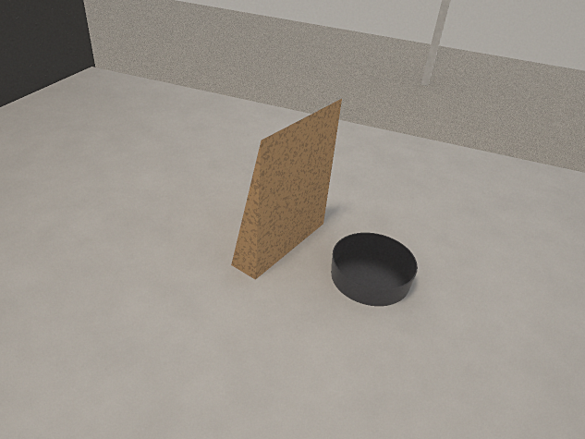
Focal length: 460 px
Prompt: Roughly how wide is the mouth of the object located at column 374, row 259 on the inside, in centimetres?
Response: 10.5 centimetres

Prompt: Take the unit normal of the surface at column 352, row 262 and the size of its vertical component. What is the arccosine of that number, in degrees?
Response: 0 deg

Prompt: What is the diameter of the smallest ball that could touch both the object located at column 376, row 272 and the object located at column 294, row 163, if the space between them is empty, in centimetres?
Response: 5.5 centimetres

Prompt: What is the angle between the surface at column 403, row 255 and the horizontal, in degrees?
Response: 86 deg

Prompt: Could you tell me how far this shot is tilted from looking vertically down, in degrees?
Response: 53 deg

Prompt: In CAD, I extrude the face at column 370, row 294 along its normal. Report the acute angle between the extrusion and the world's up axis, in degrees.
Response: 86 deg

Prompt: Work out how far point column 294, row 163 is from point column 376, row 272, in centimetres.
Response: 18.7 centimetres

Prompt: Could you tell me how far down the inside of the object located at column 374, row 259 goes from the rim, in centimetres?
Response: 2.9 centimetres

